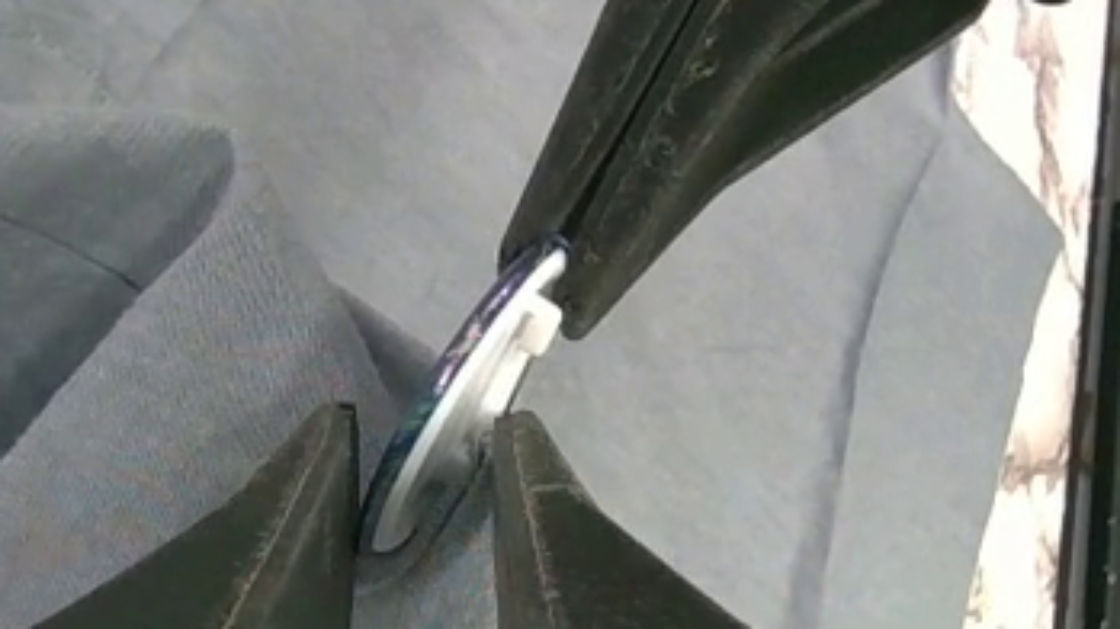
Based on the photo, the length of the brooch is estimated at 0.041 m.
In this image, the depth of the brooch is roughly 0.135 m.
